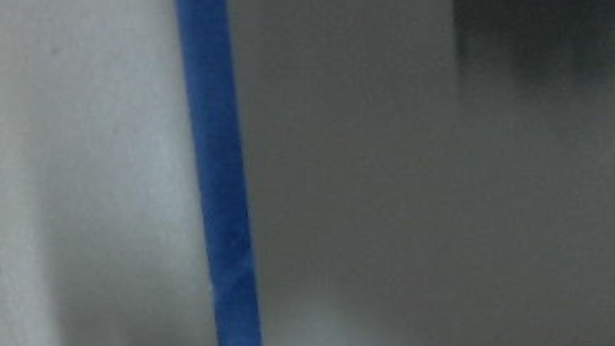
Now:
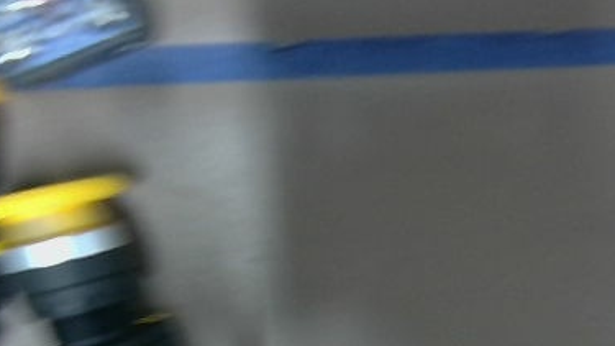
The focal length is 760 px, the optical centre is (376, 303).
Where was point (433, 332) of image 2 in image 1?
out of view
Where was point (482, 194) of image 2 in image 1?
out of view
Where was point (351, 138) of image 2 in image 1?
out of view
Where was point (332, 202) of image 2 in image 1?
out of view
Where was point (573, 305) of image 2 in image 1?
out of view
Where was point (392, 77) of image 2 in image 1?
out of view
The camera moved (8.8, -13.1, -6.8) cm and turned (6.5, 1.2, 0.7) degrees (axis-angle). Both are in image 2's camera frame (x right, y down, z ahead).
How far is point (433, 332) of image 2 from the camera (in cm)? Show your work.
Same point in image 1: out of view, so can't triangulate
Estimated depth ≈ 22.4 cm
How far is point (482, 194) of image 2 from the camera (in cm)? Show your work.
Same point in image 1: out of view, so can't triangulate
Estimated depth ≈ 21.8 cm
